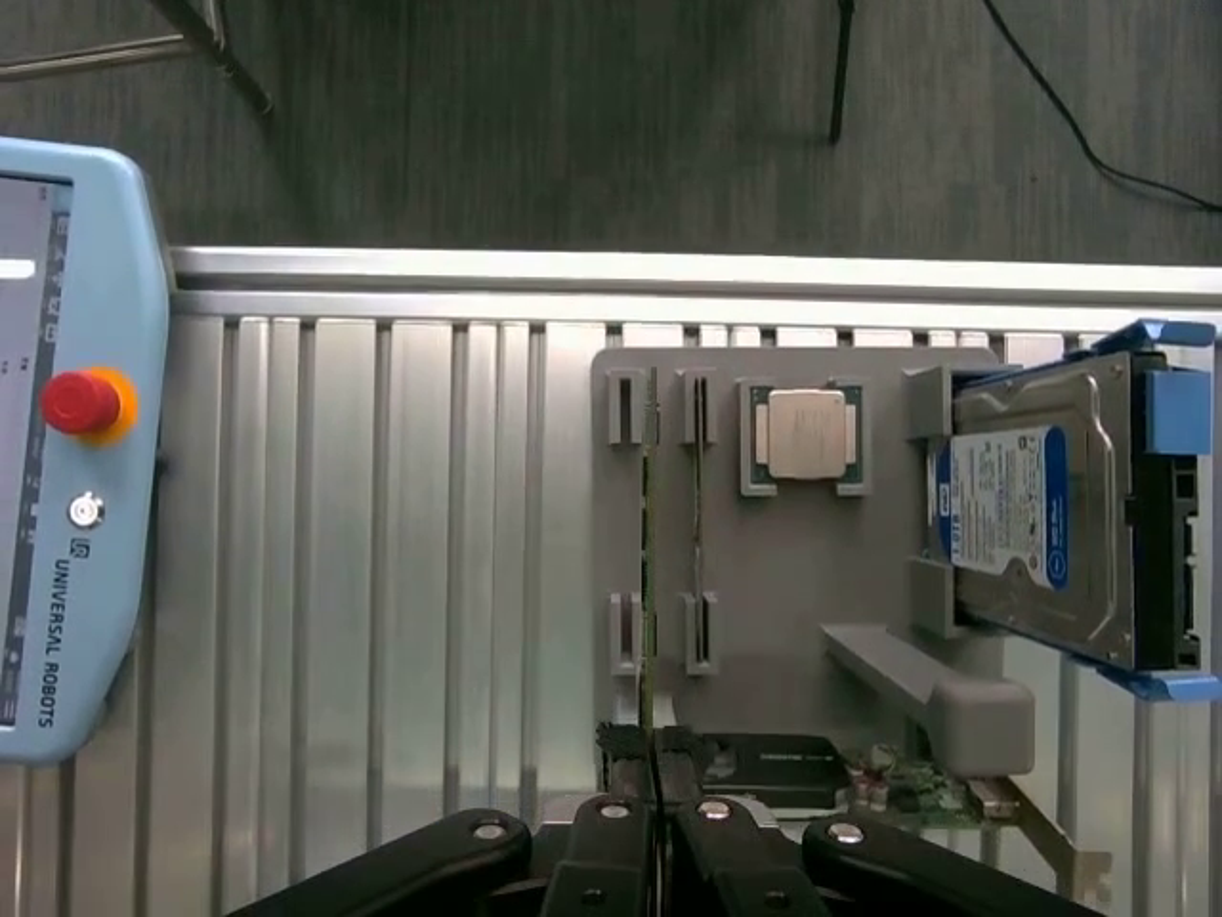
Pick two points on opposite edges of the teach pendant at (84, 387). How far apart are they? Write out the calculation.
Physical span ≈ 28.4 cm
Endpoints: (84, 148), (84, 742)
Apparent span = 742 - 148 = 594 px
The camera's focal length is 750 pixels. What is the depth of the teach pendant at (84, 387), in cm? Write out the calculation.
Distance from the camera = focal length * physical span / apparent span = 750 * 28.4 / 594 = 35.9 cm
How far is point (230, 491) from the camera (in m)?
0.386
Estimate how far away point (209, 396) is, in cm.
38.5
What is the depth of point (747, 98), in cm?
125.8
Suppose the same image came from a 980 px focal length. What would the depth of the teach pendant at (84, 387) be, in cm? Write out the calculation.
Distance from the camera = focal length * physical span / apparent span = 980 * 28.4 / 594 = 46.9 cm
